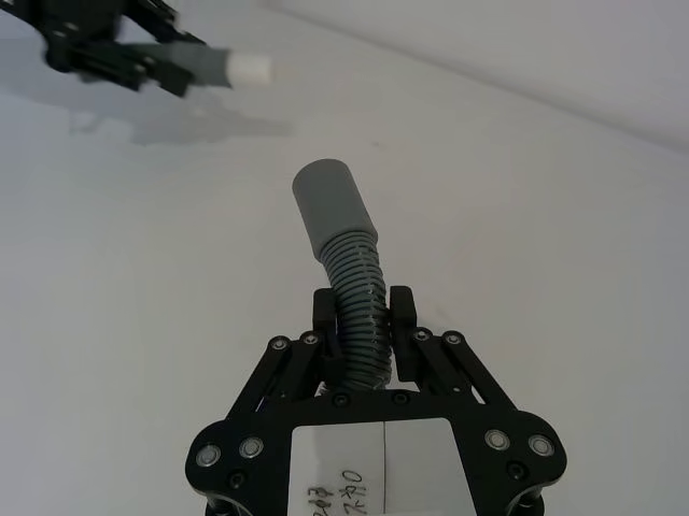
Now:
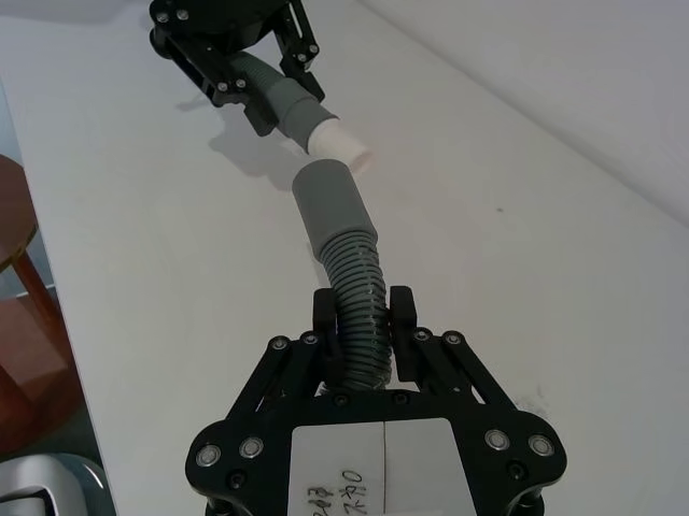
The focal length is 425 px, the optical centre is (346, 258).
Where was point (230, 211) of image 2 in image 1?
[52, 226]
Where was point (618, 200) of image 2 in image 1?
[464, 91]
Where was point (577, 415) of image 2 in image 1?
[455, 313]
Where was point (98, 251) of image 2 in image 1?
out of view
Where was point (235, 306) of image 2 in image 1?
[70, 325]
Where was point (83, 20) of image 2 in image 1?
out of view
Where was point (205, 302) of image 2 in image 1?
[34, 332]
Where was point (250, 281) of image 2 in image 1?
[84, 292]
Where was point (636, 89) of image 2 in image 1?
out of view
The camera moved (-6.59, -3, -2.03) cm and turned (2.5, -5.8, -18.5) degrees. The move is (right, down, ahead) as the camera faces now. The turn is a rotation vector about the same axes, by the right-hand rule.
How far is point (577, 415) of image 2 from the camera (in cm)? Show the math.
In image 1: (455, 313)
Lens distortion: small
With the camera's turn undone = (455, 313) rotated by (-2.5, 5.8, 18.5) degrees = (475, 374)
Parallax in x = 475 − 577 = -102 px
Pixels from centre = 475 − 346 = 129 px
Depth = (focal length × move right − pixels from centre × move ahead) / parallax = (425 × (-6.59) − 129 × (-2.03)) / (-102) = (-2800.75 − (-261.87)) / (-102) = -2538.88 / (-102) = 24.9 cm
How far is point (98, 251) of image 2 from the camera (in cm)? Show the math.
In image 1: out of view, so can't triangulate
Estimated depth ≈ 29.1 cm
